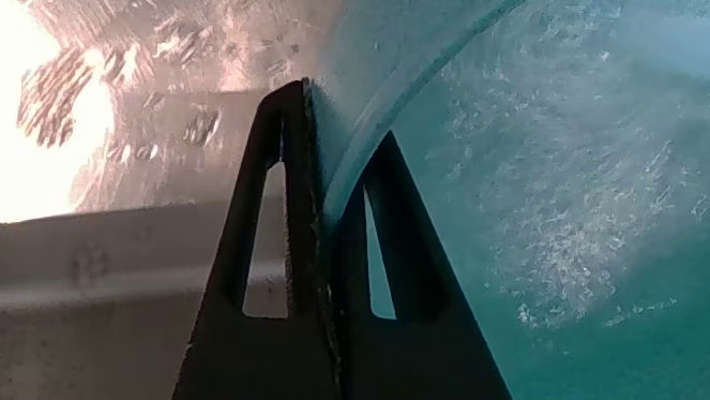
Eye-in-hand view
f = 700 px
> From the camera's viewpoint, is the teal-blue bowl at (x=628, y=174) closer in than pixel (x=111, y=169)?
Yes
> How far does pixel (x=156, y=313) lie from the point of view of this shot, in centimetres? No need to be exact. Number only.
39
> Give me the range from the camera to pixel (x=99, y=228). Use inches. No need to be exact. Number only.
15
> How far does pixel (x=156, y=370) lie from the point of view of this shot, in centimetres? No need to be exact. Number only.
37
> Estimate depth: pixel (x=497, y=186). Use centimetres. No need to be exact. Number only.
18
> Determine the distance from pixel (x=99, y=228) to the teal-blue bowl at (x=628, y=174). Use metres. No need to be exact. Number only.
0.28
